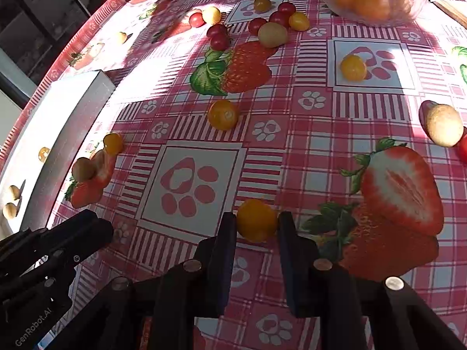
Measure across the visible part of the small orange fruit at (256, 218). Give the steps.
Real span ≈ 2.2 cm
Edges: (256, 199), (256, 242)
Span in pixels = 242 - 199 = 43 px
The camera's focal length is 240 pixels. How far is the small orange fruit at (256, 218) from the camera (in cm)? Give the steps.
Depth = focal length · real span / span in pixels = 240 · 2.2 / 43 = 12.3 cm
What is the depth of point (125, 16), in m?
0.442
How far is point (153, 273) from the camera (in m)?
0.134
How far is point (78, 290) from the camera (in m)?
0.140
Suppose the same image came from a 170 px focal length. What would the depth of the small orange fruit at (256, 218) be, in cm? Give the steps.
Depth = focal length · real span / span in pixels = 170 · 2.2 / 43 = 8.7 cm
